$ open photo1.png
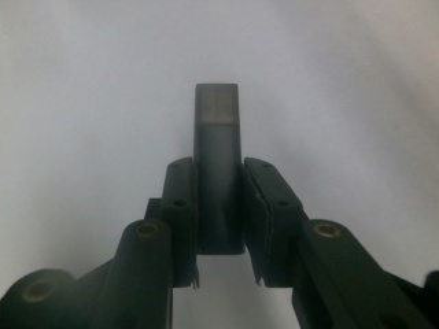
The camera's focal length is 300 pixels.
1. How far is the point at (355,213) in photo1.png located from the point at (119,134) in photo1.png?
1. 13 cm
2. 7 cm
1
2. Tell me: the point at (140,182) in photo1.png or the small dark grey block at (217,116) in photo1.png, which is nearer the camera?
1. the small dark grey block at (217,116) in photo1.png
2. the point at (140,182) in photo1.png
1
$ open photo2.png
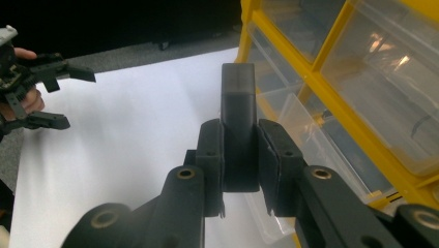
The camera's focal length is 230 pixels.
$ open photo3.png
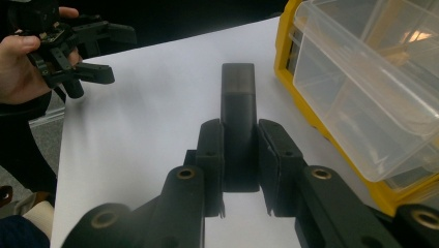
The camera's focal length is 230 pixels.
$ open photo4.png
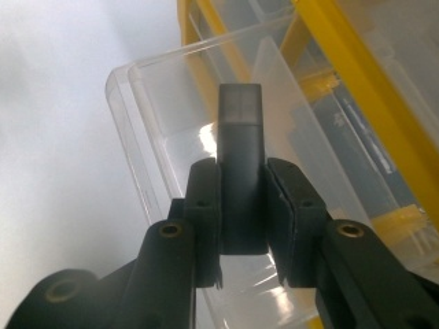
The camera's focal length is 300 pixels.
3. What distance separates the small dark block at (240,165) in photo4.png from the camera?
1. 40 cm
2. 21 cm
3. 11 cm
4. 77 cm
3
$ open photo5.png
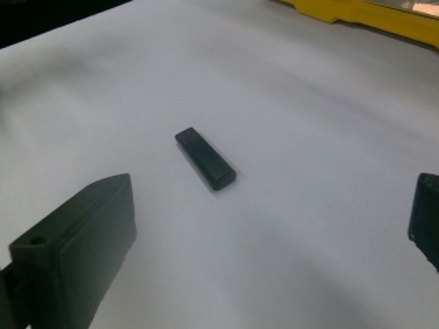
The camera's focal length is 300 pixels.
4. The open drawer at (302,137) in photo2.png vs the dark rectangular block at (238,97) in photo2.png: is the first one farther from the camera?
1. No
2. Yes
2
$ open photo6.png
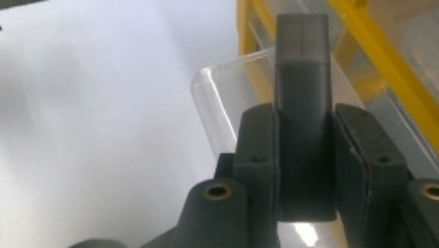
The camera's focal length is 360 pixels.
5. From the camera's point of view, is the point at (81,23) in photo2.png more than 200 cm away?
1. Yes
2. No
2
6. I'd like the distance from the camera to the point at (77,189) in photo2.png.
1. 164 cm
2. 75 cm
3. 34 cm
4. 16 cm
3
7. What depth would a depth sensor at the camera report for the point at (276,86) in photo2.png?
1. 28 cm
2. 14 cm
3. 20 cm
1
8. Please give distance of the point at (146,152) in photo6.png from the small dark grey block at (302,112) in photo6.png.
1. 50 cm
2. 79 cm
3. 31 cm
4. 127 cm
3
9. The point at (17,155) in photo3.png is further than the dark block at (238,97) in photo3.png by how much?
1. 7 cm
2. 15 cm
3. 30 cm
3
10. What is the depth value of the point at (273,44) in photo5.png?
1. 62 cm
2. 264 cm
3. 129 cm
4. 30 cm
4
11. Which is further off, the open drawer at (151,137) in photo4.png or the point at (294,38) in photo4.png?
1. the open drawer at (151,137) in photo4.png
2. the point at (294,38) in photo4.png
2
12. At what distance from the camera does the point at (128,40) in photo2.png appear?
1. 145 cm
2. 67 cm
1
